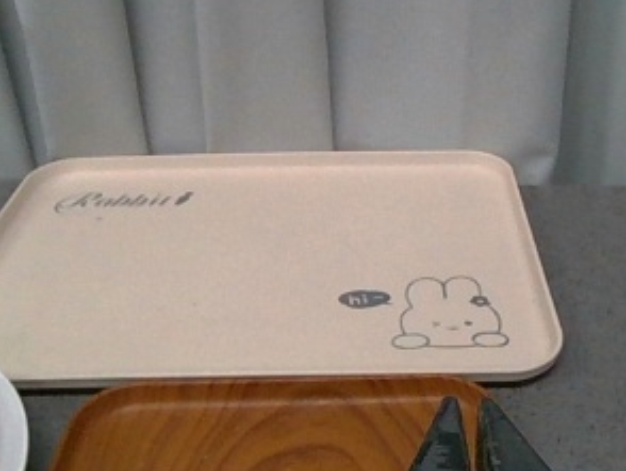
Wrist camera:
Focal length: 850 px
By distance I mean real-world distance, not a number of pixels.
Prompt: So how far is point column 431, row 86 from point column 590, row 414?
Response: 29.2 cm.

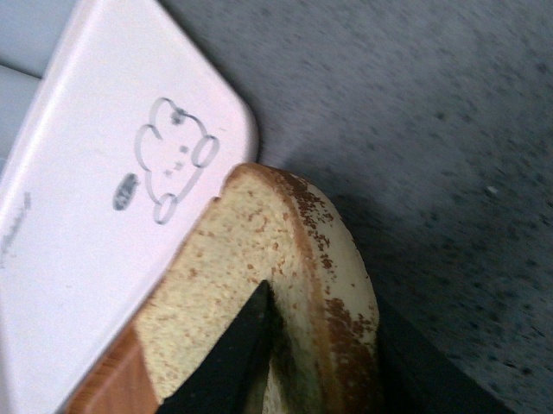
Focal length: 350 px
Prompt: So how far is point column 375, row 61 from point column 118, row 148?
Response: 19.2 cm.

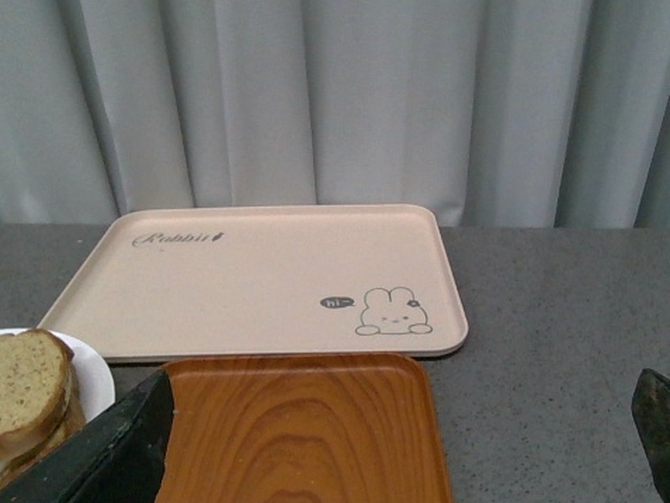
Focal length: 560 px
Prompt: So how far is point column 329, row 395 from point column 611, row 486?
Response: 20.3 cm.

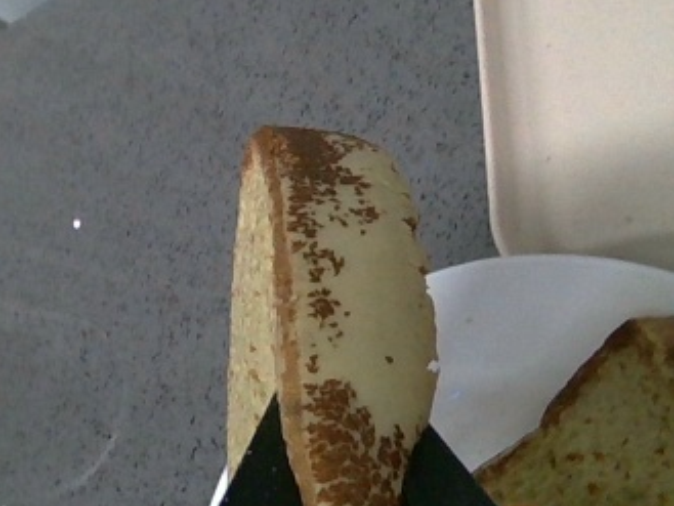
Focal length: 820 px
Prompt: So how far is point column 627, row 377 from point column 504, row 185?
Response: 9.0 cm.

